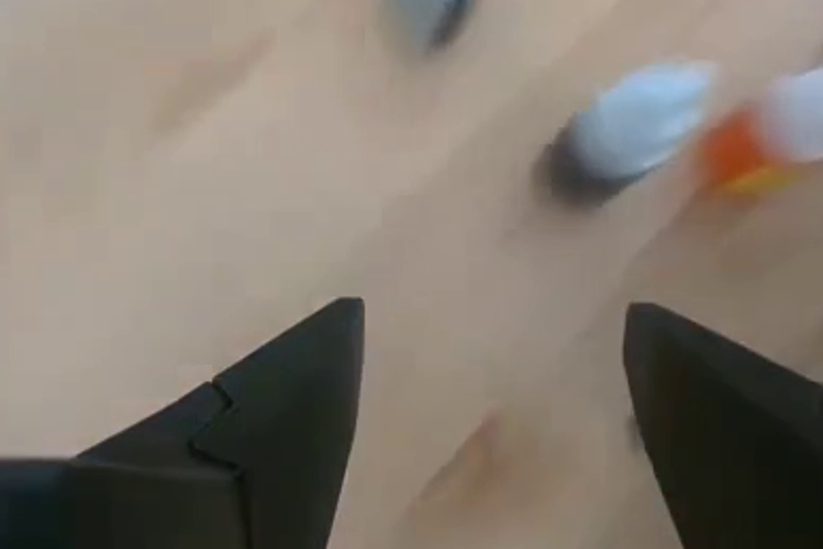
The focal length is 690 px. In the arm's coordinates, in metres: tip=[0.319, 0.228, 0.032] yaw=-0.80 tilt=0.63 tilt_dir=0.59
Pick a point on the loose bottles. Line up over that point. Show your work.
Loose bottles: at (628, 130)
Where the gripper would land: (467, 343)
Gap right in the picture ≈ 0.021 m
Gap up in the picture ≈ 0.035 m
Picture right, in the arm's axes = (cos(yaw), sin(yaw)) = (cos(-0.80), sin(-0.80)) = (0.697, -0.717)
Picture up, in the arm's axes = (-sin(yaw), cos(yaw)) = (0.717, 0.697)
Move = gap right * picture right + gap up * picture up = 0.021 * (0.697, -0.717) + 0.035 * (0.717, 0.697) = (0.040, 0.009) m
Target = tip + move = (0.319, 0.228) + (0.040, 0.009) = (0.359, 0.237) m
Distance to move = sqrt(0.040^2 + 0.009^2) = 0.041 m
Lined up to begin with (within 0.02 m)? 0.041 >= 0.02, so no
